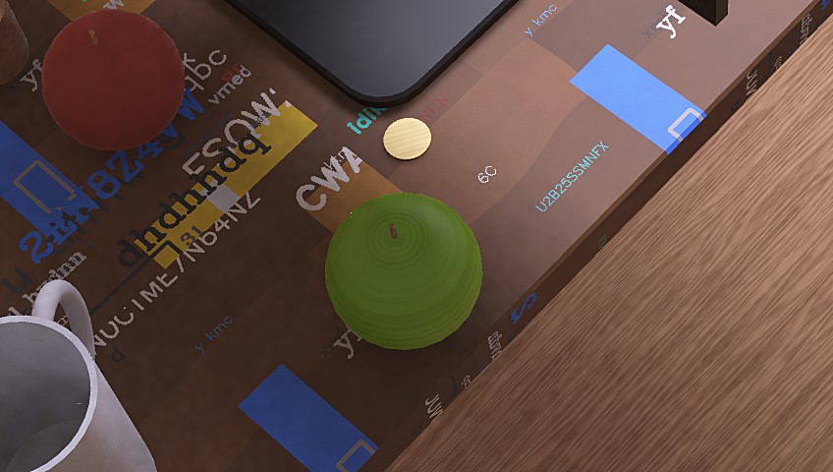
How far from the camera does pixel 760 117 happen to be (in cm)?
206.9

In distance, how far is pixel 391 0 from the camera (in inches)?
41.02

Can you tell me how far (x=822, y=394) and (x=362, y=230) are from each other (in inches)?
43.07

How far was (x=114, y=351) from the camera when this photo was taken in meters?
0.975

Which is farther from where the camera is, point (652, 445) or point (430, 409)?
point (652, 445)

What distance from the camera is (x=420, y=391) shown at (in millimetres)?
946

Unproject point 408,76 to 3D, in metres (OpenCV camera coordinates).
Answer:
(-0.004, -0.081, 1.019)

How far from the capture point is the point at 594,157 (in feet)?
3.263

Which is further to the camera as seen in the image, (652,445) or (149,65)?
(652,445)

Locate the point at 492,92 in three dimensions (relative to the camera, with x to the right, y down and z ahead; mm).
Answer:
(39, -73, 1020)

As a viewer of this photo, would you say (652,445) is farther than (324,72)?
Yes

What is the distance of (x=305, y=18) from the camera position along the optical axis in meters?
1.043

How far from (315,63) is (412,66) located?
0.165 feet

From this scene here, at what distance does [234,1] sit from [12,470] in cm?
27.5

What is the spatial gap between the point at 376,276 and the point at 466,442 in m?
1.049

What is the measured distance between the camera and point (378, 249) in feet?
2.978

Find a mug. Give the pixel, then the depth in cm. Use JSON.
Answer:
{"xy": [61, 395], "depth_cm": 93.2}

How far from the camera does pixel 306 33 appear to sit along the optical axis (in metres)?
1.038
